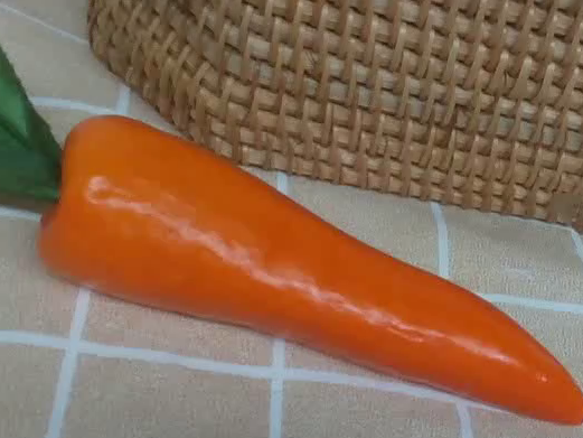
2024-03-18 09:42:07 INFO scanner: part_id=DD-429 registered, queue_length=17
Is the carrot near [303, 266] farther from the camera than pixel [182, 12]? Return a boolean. false
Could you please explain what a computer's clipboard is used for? It temporarily holds copied or cut data so that it can be pasted elsewhere.
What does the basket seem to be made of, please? It seems to be made of woven wicker or rattan.
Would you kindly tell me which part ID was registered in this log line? DD-429
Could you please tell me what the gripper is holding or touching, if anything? No gripper is visible in the photo, and nothing appears to be held.
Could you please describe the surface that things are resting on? They are resting on a beige cloth with a grid of white lines.
